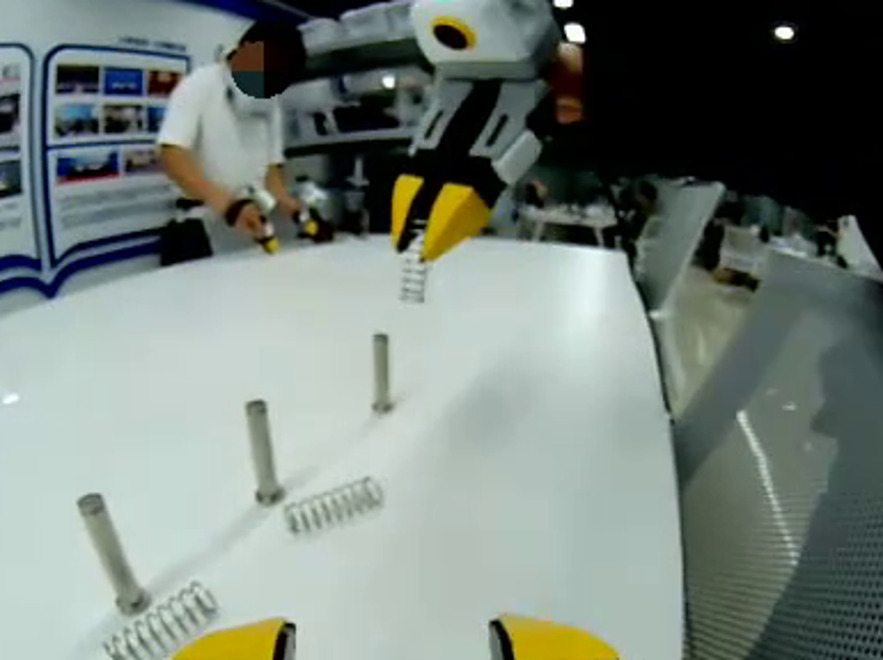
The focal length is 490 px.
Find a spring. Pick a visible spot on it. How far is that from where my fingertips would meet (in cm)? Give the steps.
Where the fingertips would meet: pixel (396, 623), depth: about 11.6 cm
Spring: pixel (326, 509), depth: about 24.8 cm
Forward = object depth - fingertip depth = 24.8 - 11.6 = 13.2 cm
Right of the fingertips: about -3.3 cm
Down from the fingertips: about 0.1 cm
Straight-line distance = sqrt(forward^2 + right^2 + down^2) = sqrt(13.2^2 + (-3.3)^2 + 0.1^2) = 13.6 cm
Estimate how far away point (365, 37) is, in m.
2.05
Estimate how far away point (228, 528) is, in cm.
23.8
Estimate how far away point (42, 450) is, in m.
0.30
